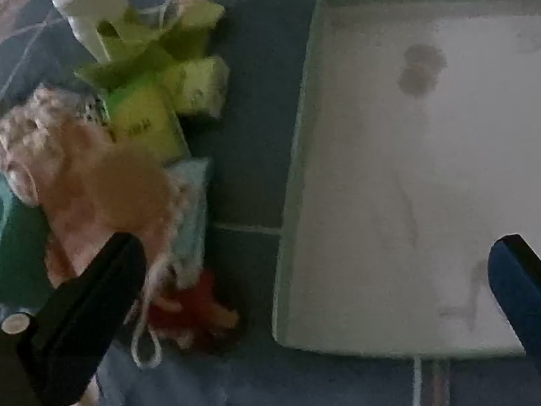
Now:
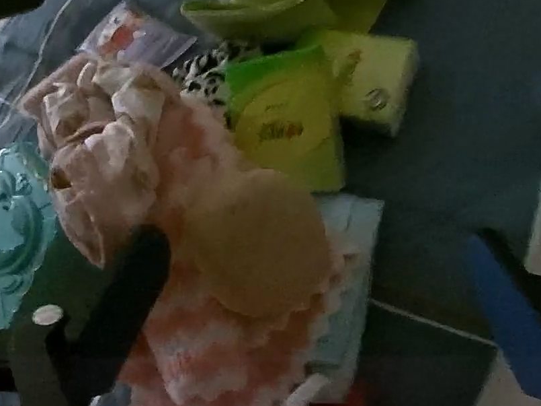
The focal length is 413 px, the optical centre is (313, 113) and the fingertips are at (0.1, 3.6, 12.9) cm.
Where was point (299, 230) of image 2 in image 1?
[144, 171]
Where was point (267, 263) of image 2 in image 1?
[131, 193]
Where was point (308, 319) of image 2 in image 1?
[164, 229]
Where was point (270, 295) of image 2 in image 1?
[134, 212]
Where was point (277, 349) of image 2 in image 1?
[149, 252]
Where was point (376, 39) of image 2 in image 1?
[196, 61]
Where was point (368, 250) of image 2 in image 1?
[200, 186]
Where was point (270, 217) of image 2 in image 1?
[126, 163]
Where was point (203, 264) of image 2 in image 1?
[95, 200]
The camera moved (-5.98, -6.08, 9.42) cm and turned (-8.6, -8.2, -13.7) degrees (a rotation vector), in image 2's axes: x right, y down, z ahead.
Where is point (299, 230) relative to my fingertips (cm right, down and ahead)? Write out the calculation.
In image 1: (144, 171)
Lens distortion: significant, but it mostly cancels in the depth
Without the rotation = (144, 171) rotated by (8.6, 8.2, 13.7) degrees = (208, 75)
Disparity in y = 75 - 230 = -155 px
Pixels from centre = 75 - 113 = -38 px
Depth = (focal length * move down - pixels from centre * move ahead) / disparity = (413 * (-6.08) - (-38) * 9.42) / (-155) = (-2511.04 - (-357.96)) / (-155) = -2153.08 / (-155) = 13.9 cm
Right of the camera ~ -0.5 cm
Down from the camera ~ 4.1 cm
From the fingertips = (right, down, depth) - fingertips = (-0.5, 4.1, 13.9) - (0.1, 3.6, 12.9) = (-0.6, 0.5, 1.0) cm
If I closed now, would that point be between the fingertips? maybe
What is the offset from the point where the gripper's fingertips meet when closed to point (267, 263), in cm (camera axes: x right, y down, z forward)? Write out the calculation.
In image 1: (131, 193)
Lens distortion: significant, but it mostly cancels in the depth
Without the rotation = (131, 193) rotated by (8.6, 8.2, 13.7) degrees = (193, 92)
Disparity in y = 92 - 263 = -171 px
Pixels from centre = 92 - 113 = -21 px
Depth = (focal length * move down - pixels from centre * move ahead) / disparity = (413 * (-6.08) - (-21) * 9.42) / (-171) = (-2511.04 - (-197.82)) / (-171) = -2313.22 / (-171) = 13.5 cm
Right of the camera ~ -1.6 cm
Down from the camera ~ 5.2 cm
From the fingertips = (right, down, depth) - fingertips = (-1.6, 5.2, 13.5) - (0.1, 3.6, 12.9) = (-1.7, 1.6, 0.6) cm
If I closed now, would that point be between the fingertips? maybe
